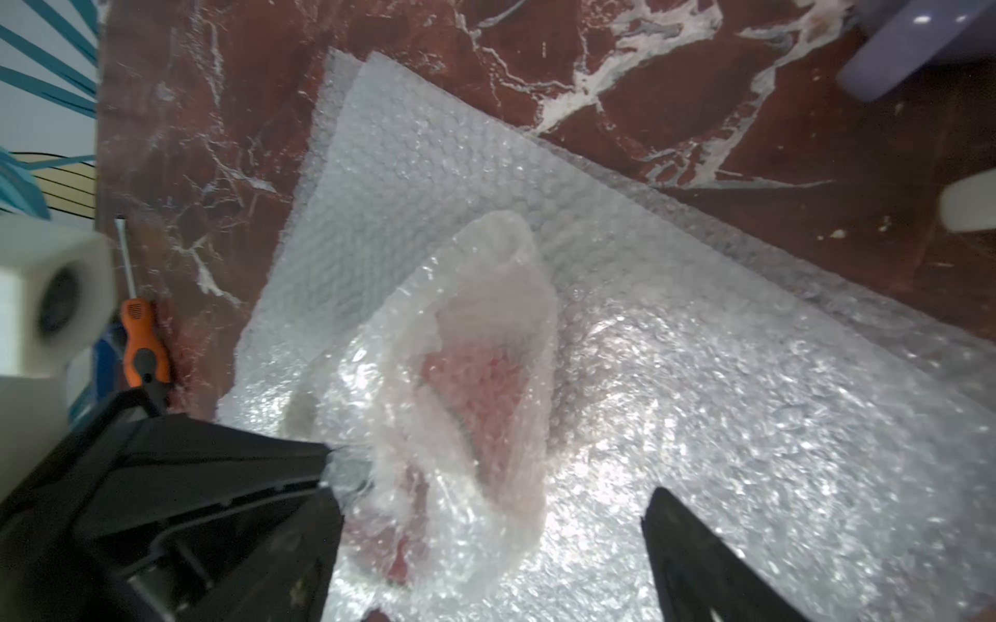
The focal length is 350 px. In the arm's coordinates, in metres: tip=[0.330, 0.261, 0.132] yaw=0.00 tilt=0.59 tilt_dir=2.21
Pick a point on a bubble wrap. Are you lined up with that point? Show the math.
Bubble wrap: pixel (721, 396)
Where the gripper would land: (566, 401)
Error right in the picture: about 0.076 m
Error up in the picture: about 0.010 m
Picture right, in the arm's axes = (cos(yaw), sin(yaw)) = (cos(0.00), sin(0.00)) = (1.000, 0.000)
Picture up, in the arm's axes = (-sin(yaw), cos(yaw)) = (0.000, 1.000)
Move = error right * picture right + error up * picture up = 0.076 * (1.000, 0.000) + 0.010 * (0.000, 1.000) = (0.076, 0.010) m
Goal = tip + move = (0.330, 0.261) + (0.076, 0.010) = (0.406, 0.271) m
Distance to move = sqrt(0.076^2 + 0.010^2) = 0.077 m
Lined up (within 0.02 m)? 0.077 >= 0.02, so no
